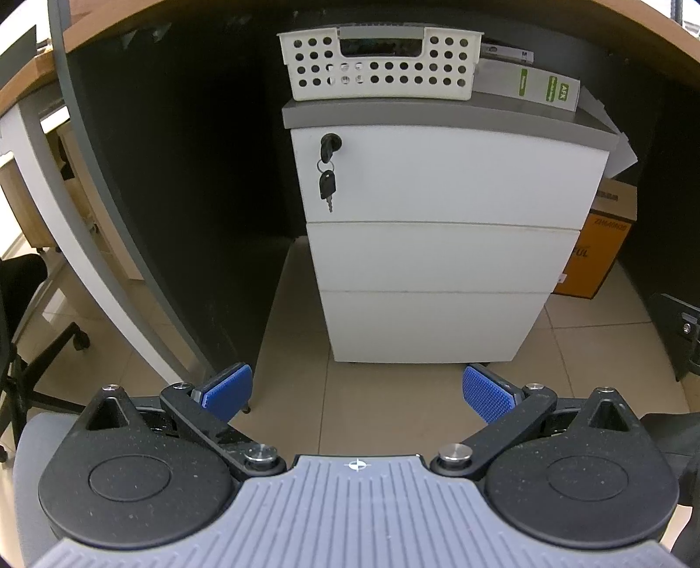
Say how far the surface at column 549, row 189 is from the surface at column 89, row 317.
1336 millimeters.
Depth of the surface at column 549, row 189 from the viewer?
355 millimeters.
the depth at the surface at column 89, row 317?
880 millimeters.
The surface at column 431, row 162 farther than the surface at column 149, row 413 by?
268 millimeters.
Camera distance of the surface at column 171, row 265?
398 millimeters.
